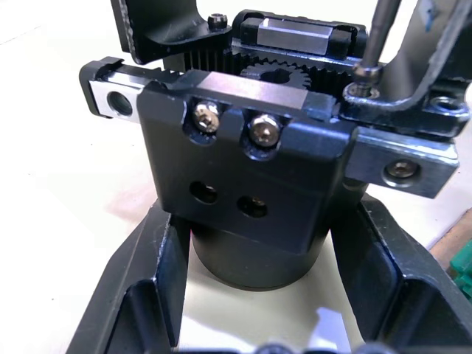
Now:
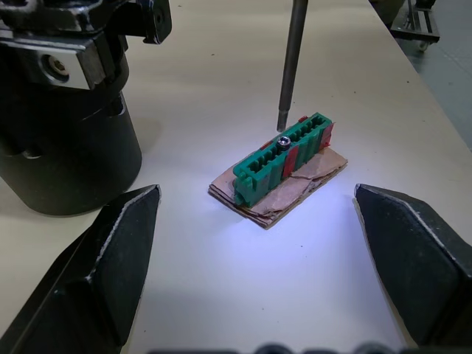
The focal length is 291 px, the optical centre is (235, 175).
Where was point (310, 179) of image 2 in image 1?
out of view
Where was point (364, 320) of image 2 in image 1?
out of view
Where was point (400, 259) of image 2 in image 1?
on the gripper
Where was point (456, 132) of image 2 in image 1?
out of view
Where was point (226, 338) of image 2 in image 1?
out of view
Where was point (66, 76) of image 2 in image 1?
[398, 179]
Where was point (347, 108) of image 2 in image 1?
out of view
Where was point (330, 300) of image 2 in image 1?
out of view
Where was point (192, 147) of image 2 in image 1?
hidden
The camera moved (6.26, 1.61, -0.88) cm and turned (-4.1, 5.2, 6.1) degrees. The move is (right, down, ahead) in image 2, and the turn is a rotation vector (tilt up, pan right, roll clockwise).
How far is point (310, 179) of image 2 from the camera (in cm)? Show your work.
Match in image 1: out of view, so can't triangulate
Depth by eye ≈ 11.0 cm
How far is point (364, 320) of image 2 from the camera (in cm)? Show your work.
Match in image 1: out of view, so can't triangulate
Depth by eye ≈ 7.7 cm
